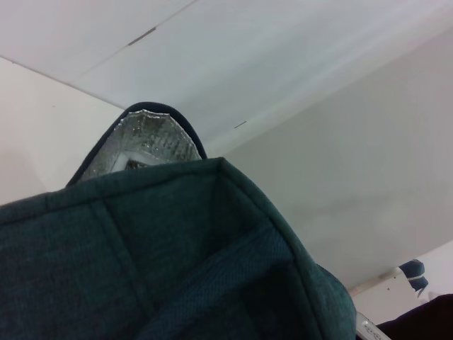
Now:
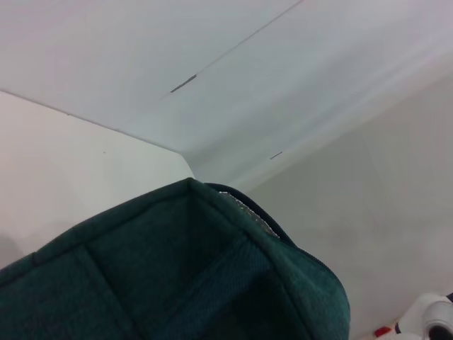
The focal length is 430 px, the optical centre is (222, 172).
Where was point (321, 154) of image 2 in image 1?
[285, 126]
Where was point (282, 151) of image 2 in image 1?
[246, 120]
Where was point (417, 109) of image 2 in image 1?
[381, 83]
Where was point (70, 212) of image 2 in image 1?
[8, 165]
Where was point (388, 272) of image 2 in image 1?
[344, 242]
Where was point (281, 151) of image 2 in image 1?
[245, 121]
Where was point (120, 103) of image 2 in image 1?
[70, 53]
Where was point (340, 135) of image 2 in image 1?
[304, 107]
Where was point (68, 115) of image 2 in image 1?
[11, 63]
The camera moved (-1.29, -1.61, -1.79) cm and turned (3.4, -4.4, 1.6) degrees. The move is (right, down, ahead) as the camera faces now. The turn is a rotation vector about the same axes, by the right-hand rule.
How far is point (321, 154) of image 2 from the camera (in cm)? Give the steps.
Same point in image 1: (285, 126)
Lens distortion: small
Corrected for the turn = (285, 126) rotated by (-3.4, 4.4, -1.6) degrees = (318, 149)
Shift in y = 149 - 154 = -5 px, too small to triangulate
Depth by eye: about 142.1 cm
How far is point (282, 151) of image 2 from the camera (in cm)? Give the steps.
Same point in image 1: (246, 120)
Lens distortion: small
Corrected for the turn = (246, 120) rotated by (-3.4, 4.4, -1.6) degrees = (278, 144)
Shift in y = 144 - 151 = -7 px, too small to triangulate
Depth by eye: about 122.7 cm
